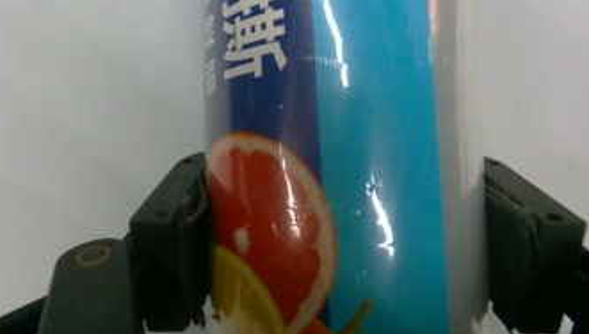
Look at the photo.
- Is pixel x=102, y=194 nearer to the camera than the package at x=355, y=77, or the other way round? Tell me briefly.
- The package at x=355, y=77 is nearer the lens.
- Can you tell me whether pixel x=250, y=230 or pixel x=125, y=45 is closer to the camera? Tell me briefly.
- It looks like pixel x=250, y=230 is nearer.
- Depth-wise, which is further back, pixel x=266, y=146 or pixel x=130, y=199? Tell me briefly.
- Pixel x=130, y=199, it's more distant.
